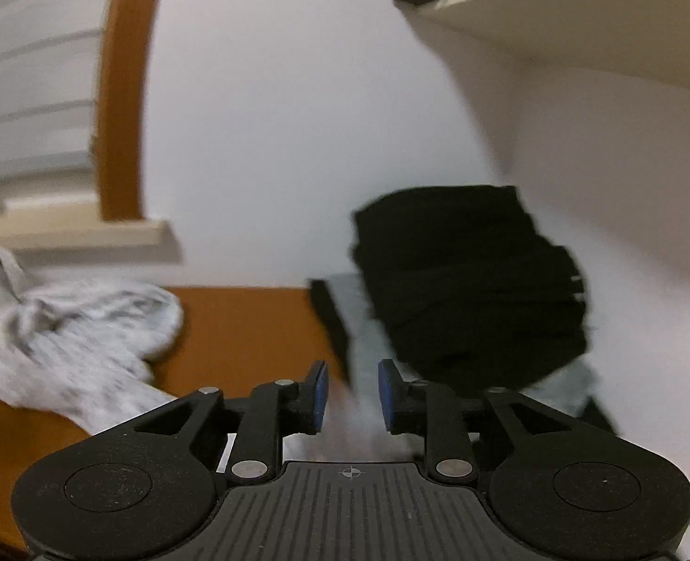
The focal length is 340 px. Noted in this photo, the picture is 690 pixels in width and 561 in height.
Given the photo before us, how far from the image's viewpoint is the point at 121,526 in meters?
0.035

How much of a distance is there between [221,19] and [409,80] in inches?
10.92

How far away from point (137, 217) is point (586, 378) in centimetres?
65.8

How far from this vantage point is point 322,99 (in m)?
0.435

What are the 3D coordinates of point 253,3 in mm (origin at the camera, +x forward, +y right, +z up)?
(345, -123, 362)

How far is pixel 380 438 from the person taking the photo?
300 millimetres

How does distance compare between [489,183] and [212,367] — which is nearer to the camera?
[212,367]

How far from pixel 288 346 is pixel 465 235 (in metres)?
0.261

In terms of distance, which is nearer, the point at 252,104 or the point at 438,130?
the point at 252,104

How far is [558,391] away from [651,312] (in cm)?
15.3

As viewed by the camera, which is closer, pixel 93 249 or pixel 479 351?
pixel 479 351

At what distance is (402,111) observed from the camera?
46.6cm

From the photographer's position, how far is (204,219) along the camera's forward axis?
18.77 inches

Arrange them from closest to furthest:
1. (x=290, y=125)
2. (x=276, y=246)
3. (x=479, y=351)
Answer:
(x=479, y=351), (x=290, y=125), (x=276, y=246)

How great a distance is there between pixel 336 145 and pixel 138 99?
29.0 centimetres

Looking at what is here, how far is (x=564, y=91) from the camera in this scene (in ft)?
1.257

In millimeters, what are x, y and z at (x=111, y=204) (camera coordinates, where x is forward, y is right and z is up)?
(417, -335, 109)

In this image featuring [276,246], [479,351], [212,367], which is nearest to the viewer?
[479,351]

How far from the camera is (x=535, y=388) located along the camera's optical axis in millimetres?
359

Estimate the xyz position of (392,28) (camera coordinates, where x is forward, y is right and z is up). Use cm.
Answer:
(40.0, 6.5, 35.5)

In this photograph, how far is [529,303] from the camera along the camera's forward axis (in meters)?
0.312

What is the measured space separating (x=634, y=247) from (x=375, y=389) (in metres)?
0.355

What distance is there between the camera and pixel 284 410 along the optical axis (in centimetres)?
9.1
